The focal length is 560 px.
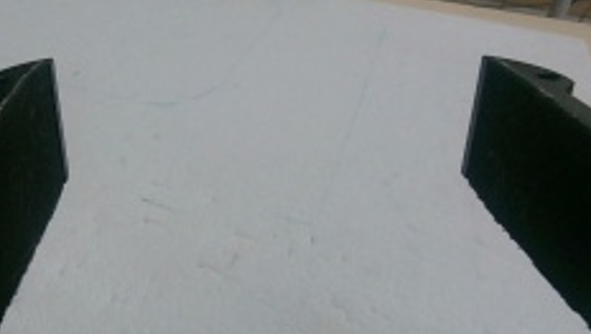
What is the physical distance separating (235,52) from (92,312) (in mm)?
192

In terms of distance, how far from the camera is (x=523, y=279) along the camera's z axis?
0.203m

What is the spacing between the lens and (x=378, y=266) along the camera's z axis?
199mm

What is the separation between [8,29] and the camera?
31.8 centimetres

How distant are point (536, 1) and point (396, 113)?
1909mm

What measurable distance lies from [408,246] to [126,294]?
101mm

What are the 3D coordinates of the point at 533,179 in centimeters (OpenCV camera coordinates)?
(3.9, 0.2, 9.7)

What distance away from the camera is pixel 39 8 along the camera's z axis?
346 millimetres

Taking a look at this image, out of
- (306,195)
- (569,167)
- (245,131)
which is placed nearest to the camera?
(569,167)

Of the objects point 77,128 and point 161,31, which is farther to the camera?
point 161,31

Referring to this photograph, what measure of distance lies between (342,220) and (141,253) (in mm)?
76

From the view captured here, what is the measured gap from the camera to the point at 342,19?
1.237 ft

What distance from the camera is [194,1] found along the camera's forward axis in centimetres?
38.0

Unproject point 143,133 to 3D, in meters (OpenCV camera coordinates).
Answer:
(-0.069, -0.015, 0.246)

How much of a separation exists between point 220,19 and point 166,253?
211mm

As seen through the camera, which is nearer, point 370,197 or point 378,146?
point 370,197

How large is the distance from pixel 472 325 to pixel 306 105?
13.3 centimetres

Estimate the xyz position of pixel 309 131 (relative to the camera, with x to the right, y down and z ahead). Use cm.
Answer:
(0.6, -1.7, 26.2)

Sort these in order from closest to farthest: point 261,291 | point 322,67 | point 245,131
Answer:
1. point 261,291
2. point 245,131
3. point 322,67

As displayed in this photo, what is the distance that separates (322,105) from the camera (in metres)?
0.281

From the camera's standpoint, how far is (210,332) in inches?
6.62

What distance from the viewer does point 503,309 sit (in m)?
0.191

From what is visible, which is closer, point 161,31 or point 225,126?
point 225,126
